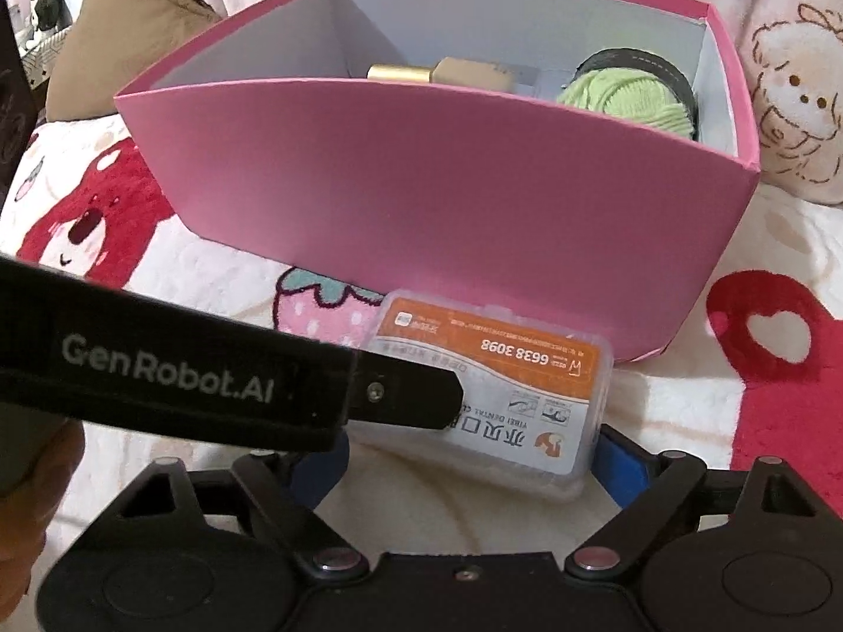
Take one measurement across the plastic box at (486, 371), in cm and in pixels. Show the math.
Real size ≈ 5.9 cm
Endpoints: (457, 471), (505, 308)
Apparent size = sqrt((505 - 457)^2 + (471 - 308)^2) = 170 px
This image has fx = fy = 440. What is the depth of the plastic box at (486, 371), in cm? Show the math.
Depth = focal length * real size / apparent size = 440 * 5.9 / 170 = 15.3 cm
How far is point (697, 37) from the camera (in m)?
0.194
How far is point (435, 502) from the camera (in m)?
0.145
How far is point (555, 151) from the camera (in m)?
0.103
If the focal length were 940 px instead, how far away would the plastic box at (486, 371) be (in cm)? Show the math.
Depth = focal length * real size / apparent size = 940 * 5.9 / 170 = 32.6 cm
